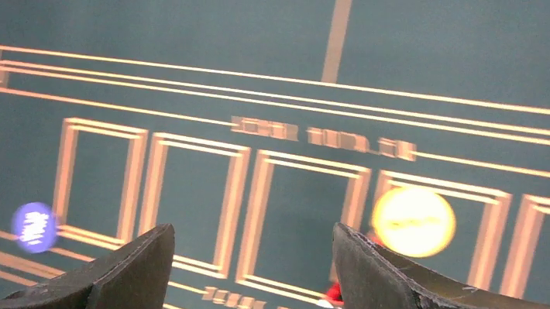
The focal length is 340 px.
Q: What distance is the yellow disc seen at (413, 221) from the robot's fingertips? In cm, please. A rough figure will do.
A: 14
